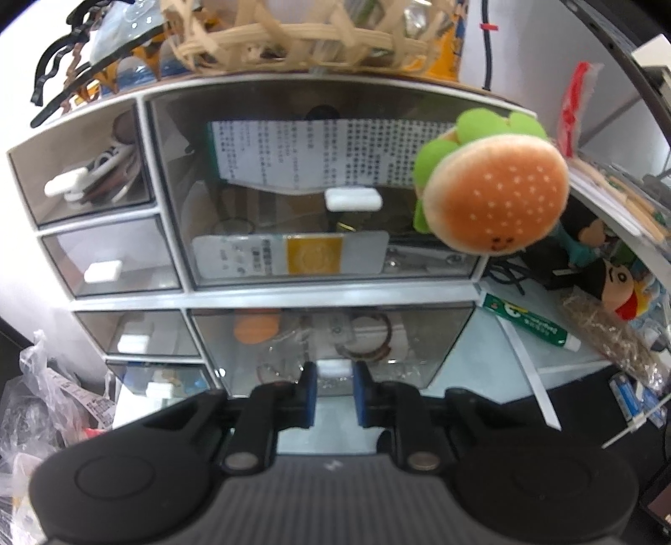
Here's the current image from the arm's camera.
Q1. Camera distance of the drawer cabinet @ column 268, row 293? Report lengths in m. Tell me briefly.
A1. Estimated at 0.133 m.

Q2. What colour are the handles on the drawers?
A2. The drawer handles are white.

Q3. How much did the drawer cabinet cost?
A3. Can't tell from the photo.

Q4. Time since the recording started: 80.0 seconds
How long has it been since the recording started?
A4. 80.0 seconds

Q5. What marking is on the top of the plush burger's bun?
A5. The bun has small, pale spots that look like sesame seeds.

